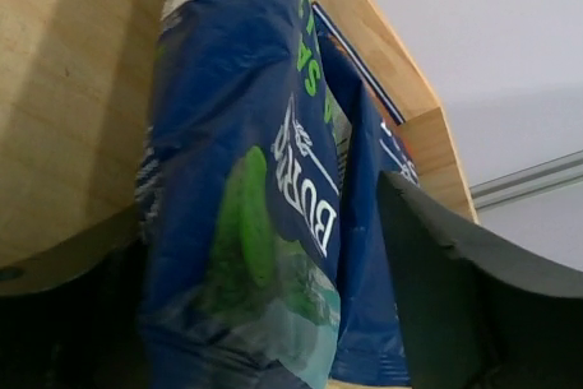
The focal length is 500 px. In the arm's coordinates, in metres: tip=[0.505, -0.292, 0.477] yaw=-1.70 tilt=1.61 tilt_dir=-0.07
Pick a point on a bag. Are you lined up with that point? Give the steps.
Bag: at (370, 359)
Spot straight below the gripper: (190, 225)
Error right in the picture ≈ 0.083 m
Error up in the picture ≈ -0.023 m
Picture right, in the arm's axes = (cos(yaw), sin(yaw)) = (cos(-1.70), sin(-1.70)) = (-0.129, -0.992)
Picture up, in the arm's axes = (-sin(yaw), cos(yaw)) = (0.992, -0.129)
Move = error right · picture right + error up · picture up = 0.083 · (-0.129, -0.992) + (-0.023) · (0.992, -0.129) = (-0.034, -0.079) m
New position = tip + move = (0.505, -0.292) + (-0.034, -0.079) = (0.471, -0.371) m
Length of the move = √((-0.034)² + (-0.079)²) = 0.086 m
Lined up (within 0.02 m)? 0.086 ≥ 0.02, so no
